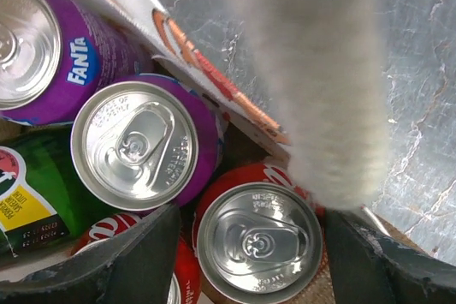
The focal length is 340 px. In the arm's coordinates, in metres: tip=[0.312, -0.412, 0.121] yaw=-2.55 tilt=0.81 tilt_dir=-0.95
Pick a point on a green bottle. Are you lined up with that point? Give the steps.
Green bottle: pixel (33, 203)
Spot straight below the gripper: (249, 207)
Gap right in the picture ~ -0.094 m
Gap up in the picture ~ 0.003 m
Picture right, in the arm's axes = (cos(yaw), sin(yaw)) = (cos(-2.55), sin(-2.55)) = (-0.830, -0.558)
Picture up, in the arm's axes = (-sin(yaw), cos(yaw)) = (0.558, -0.830)
Move = gap right * picture right + gap up * picture up = -0.094 * (-0.830, -0.558) + 0.003 * (0.558, -0.830) = (0.080, 0.050) m
New position = tip + move = (0.312, -0.412) + (0.080, 0.050) = (0.392, -0.362) m
Distance to move = sqrt(0.080**2 + 0.050**2) = 0.094 m
Lined up (within 0.02 m)? 0.094 >= 0.02, so no
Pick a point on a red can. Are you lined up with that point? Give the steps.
Red can: pixel (184, 294)
Spot straight below the gripper: (249, 207)
Gap right in the picture ~ -0.031 m
Gap up in the picture ~ -0.041 m
Picture right, in the arm's axes = (cos(yaw), sin(yaw)) = (cos(-2.55), sin(-2.55)) = (-0.830, -0.558)
Picture up, in the arm's axes = (-sin(yaw), cos(yaw)) = (0.558, -0.830)
Move = gap right * picture right + gap up * picture up = -0.031 * (-0.830, -0.558) + (-0.041) * (0.558, -0.830) = (0.003, 0.051) m
New position = tip + move = (0.312, -0.412) + (0.003, 0.051) = (0.315, -0.361) m
Distance to move = sqrt(0.003**2 + 0.051**2) = 0.051 m
Lined up (within 0.02 m)? 0.051 >= 0.02, so no
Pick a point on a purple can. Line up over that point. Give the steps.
Purple can: pixel (148, 139)
Spot straight below the gripper: (249, 207)
Gap right in the picture ~ -0.043 m
Gap up in the picture ~ 0.031 m
Picture right, in the arm's axes = (cos(yaw), sin(yaw)) = (cos(-2.55), sin(-2.55)) = (-0.830, -0.558)
Picture up, in the arm's axes = (-sin(yaw), cos(yaw)) = (0.558, -0.830)
Move = gap right * picture right + gap up * picture up = -0.043 * (-0.830, -0.558) + 0.031 * (0.558, -0.830) = (0.053, -0.002) m
New position = tip + move = (0.312, -0.412) + (0.053, -0.002) = (0.365, -0.414) m
Distance to move = sqrt(0.053**2 + (-0.002)**2) = 0.053 m
Lined up already (within 0.02 m)? 0.053 >= 0.02, so no
